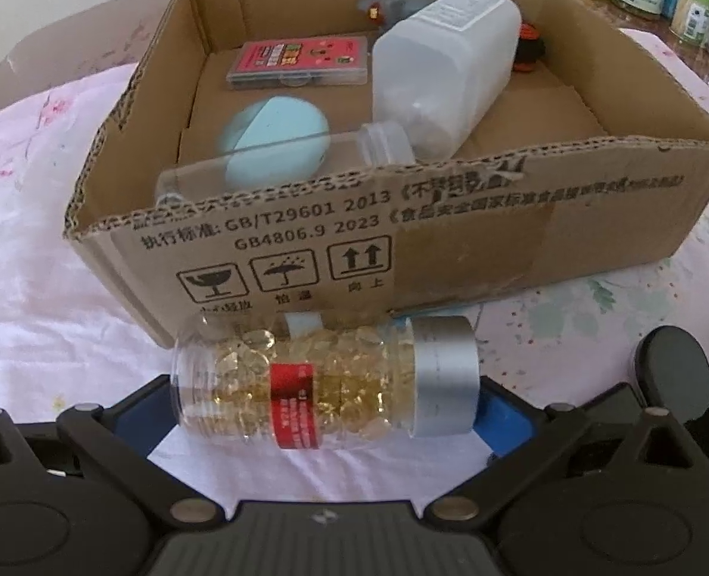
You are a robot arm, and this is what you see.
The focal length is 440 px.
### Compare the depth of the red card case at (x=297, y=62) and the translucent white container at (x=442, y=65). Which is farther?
The red card case.

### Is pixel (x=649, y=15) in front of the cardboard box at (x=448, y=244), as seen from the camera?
Nope.

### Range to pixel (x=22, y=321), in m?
0.176 m.

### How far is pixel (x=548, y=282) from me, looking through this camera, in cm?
17.5 cm.

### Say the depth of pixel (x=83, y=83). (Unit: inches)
11.9 in.

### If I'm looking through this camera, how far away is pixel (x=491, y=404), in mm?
118 mm.

